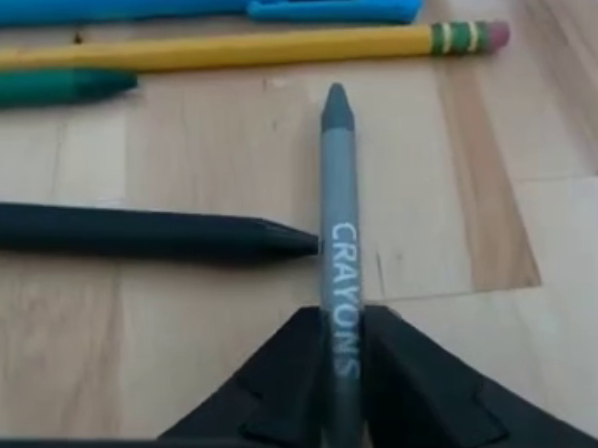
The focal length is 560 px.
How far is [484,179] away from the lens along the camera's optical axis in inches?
4.44

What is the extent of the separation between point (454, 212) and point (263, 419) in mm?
62

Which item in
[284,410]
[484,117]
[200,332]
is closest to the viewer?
[284,410]

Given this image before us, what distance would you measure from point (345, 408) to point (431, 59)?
78 mm

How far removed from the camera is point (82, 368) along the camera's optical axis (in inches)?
3.66

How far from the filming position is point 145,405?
9.1cm

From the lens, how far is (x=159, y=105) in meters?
0.116

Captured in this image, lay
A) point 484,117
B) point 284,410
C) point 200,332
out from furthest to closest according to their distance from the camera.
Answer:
point 484,117 > point 200,332 > point 284,410

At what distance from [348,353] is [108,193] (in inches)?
2.12

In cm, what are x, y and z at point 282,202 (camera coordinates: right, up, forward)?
(-0.3, 0.4, 10.8)

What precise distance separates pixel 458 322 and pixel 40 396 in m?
0.072

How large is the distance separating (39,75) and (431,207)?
83mm

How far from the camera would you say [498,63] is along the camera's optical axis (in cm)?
12.5

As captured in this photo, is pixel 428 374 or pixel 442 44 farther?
pixel 442 44

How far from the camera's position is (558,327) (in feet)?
0.333

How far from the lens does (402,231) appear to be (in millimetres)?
107

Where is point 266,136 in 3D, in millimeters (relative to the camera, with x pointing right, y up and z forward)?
(-6, 18, 114)

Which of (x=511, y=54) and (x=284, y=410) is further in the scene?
(x=511, y=54)

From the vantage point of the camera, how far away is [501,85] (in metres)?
0.122

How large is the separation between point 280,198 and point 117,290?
0.113ft

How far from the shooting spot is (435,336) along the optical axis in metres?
0.099

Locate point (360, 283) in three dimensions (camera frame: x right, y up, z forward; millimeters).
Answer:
(11, -11, 100)
